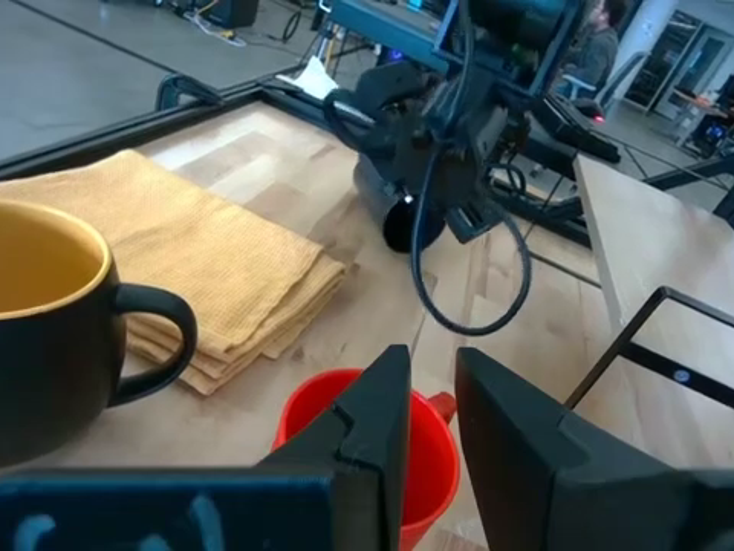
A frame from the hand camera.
How far are the pincers' tips from the red mug at column 427, row 472? Roughly is fine. -> 6 inches
